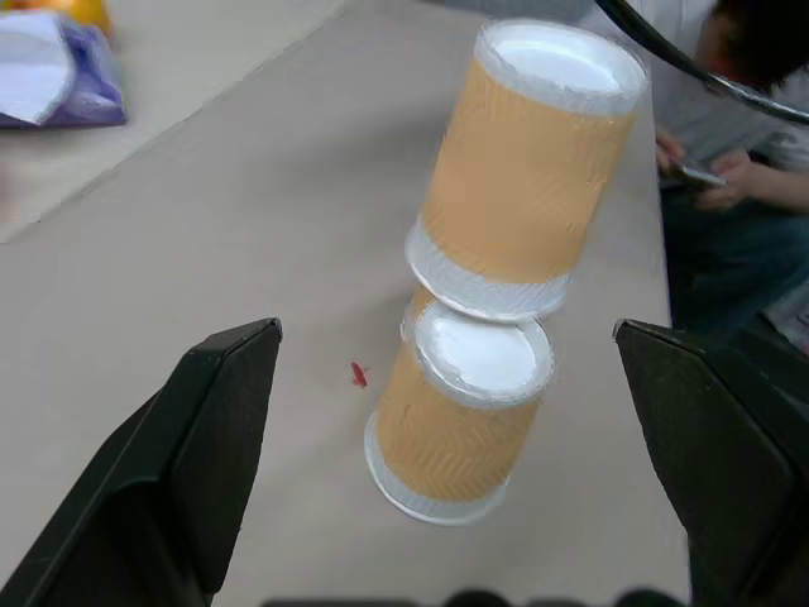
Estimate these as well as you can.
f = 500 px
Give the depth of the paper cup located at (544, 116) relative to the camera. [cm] 13.8
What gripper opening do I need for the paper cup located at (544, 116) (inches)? 2.1
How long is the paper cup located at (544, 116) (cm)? 10.2
